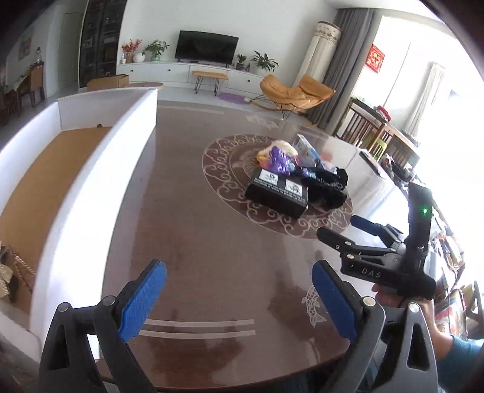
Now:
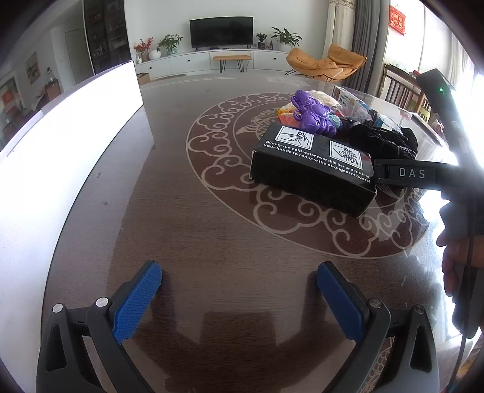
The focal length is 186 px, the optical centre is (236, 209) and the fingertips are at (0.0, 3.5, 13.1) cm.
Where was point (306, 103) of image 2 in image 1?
[276, 156]
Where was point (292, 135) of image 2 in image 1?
[267, 176]
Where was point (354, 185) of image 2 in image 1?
[296, 204]
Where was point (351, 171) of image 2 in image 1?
[295, 197]
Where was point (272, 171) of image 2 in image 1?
[256, 194]
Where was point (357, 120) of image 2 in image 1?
[305, 166]
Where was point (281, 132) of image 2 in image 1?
[261, 173]
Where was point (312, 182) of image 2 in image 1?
[275, 201]
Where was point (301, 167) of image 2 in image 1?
[271, 194]
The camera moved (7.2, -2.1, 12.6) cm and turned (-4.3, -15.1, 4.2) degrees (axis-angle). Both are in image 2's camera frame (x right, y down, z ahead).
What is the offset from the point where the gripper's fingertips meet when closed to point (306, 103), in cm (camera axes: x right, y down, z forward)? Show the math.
Same point in image 1: (276, 156)
Lens distortion: too large to triangulate
Depth ≈ 17.0 cm
Right of the camera ≈ 7.7 cm
Down from the camera ≈ -11.7 cm
From the fingertips = (right, down, depth) - fingertips = (7.7, -11.7, 17.0) - (0.0, 3.5, 13.1) = (7.7, -15.2, 3.9) cm
Between the fingers? no
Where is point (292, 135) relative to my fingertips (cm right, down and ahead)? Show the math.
Same point in image 1: (267, 176)
Lens distortion: too large to triangulate
Depth ≈ 14.9 cm
Right of the camera ≈ 4.9 cm
Down from the camera ≈ -6.5 cm
From the fingertips = (right, down, depth) - fingertips = (4.9, -6.5, 14.9) - (0.0, 3.5, 13.1) = (4.9, -10.0, 1.8) cm
Between the fingers? no
